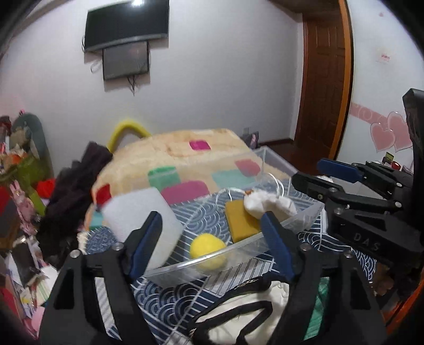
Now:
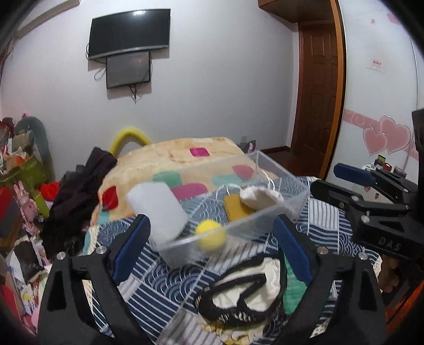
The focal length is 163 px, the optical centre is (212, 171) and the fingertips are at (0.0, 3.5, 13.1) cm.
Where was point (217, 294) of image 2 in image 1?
[214, 327]
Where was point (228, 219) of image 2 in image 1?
[230, 230]
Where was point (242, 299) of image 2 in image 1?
[243, 336]
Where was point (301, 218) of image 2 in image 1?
[313, 227]
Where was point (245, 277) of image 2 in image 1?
[248, 305]
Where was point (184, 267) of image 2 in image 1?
[178, 287]
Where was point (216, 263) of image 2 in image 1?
[215, 283]
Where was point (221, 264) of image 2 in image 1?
[220, 284]
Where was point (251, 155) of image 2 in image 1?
[257, 151]
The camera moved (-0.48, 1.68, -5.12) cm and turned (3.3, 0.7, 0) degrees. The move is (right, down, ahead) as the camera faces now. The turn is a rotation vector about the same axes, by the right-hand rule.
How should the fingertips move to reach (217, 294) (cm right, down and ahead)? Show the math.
Same point in image 1: (214, 327)
Lens distortion: too large to triangulate
Depth by eye ≈ 14.4 cm
Right of the camera ≈ 0.5 cm
Down from the camera ≈ 13.6 cm
Offset = (right, down, depth) − fingertips = (0.5, 13.6, 14.4) − (0.0, 3.5, 13.1) = (0.5, 10.1, 1.3) cm
Between the fingers? no
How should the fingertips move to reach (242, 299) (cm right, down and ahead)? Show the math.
Same point in image 1: (243, 336)
Lens distortion: too large to triangulate
Depth by eye ≈ 12.4 cm
Right of the camera ≈ 3.0 cm
Down from the camera ≈ 12.8 cm
Offset = (right, down, depth) − fingertips = (3.0, 12.8, 12.4) − (0.0, 3.5, 13.1) = (3.0, 9.3, -0.7) cm
Between the fingers? no
